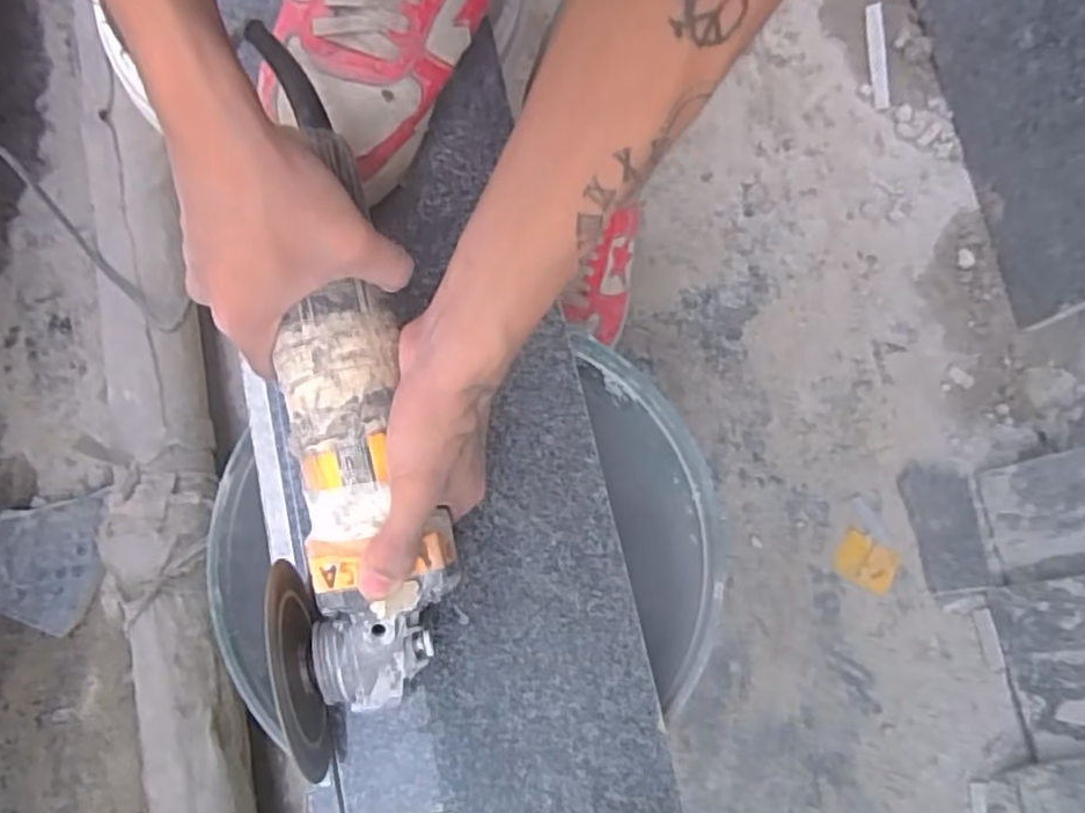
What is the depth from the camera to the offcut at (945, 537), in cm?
76.9
